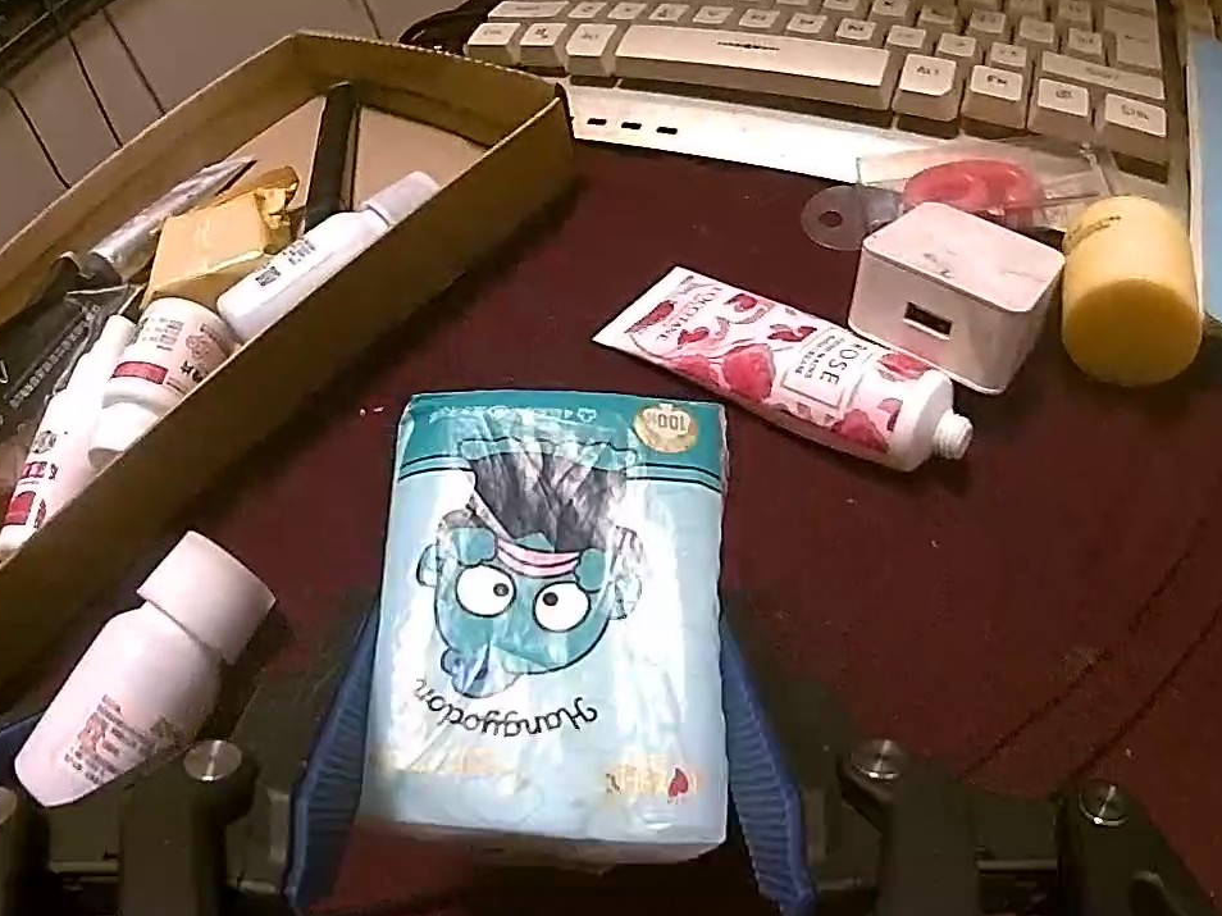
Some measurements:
[request] If the pink tube were knocked straight sideways toward the closer of the photo's left and right edges, which edge would it head for, right or left?
[reply] right
[request] Should I tell a person facing the camera to turn to their right from the yellow cylinder at 1127,282 to find the light blue tissue pack?
[reply] yes
[request] Suppose a light puff of air blows the light blue tissue pack slightly toward the camera's right. Do the light blue tissue pack and the yellow cylinder at 1127,282 end up closer together or further apart?
[reply] closer together
[request] If the photo were read like a map with north at the top, which of the white charger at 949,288 or the light blue tissue pack would be further south?
[reply] the light blue tissue pack
